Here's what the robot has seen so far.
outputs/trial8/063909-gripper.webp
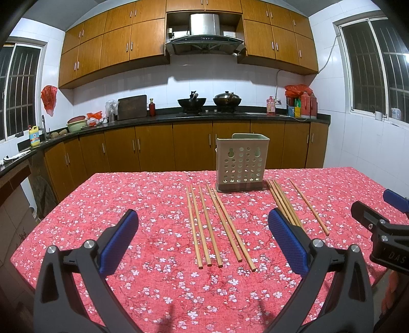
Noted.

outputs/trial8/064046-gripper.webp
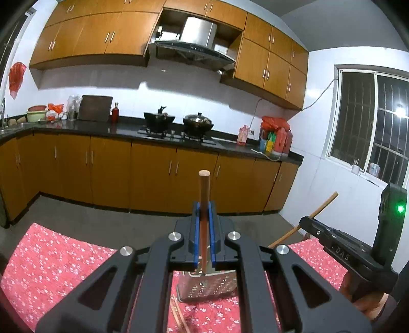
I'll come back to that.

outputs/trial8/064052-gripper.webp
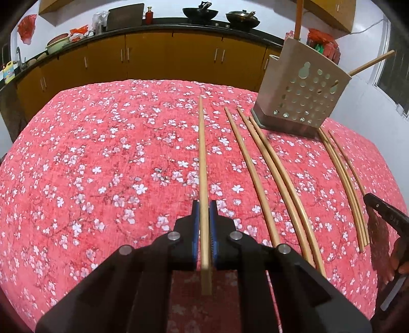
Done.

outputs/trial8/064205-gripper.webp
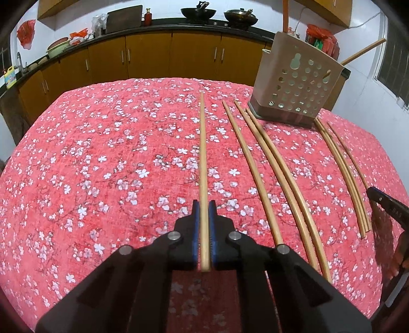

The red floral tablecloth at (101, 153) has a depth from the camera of 0.15 meters.
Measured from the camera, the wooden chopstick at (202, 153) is 0.16 meters away.
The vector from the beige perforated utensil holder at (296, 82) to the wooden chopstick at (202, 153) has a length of 0.18 meters.
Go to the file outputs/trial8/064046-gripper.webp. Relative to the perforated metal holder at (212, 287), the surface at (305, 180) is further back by 1.42 meters.
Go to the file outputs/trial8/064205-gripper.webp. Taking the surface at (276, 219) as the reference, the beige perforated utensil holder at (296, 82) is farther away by 0.05 meters.
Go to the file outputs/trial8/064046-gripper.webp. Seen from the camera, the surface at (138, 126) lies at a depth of 1.53 meters.
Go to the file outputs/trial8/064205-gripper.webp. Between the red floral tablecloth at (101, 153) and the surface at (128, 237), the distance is 0.10 meters.
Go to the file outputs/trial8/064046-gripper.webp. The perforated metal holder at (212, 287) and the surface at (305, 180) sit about 1.90 meters from each other.
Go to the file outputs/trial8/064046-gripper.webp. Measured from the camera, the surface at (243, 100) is 1.87 meters away.
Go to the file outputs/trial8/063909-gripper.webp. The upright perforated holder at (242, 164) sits 0.39 meters from the camera.
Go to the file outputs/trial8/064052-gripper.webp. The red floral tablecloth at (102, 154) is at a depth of 0.15 meters.
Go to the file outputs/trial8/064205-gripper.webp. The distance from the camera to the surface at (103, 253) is 0.09 meters.
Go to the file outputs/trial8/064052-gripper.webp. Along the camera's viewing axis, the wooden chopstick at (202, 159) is 0.15 meters out.
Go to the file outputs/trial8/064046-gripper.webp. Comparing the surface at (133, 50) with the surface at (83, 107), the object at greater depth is the surface at (83, 107).
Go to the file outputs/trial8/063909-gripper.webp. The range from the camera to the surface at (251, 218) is 0.31 meters.
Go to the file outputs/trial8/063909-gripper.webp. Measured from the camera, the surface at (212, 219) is 0.31 meters away.
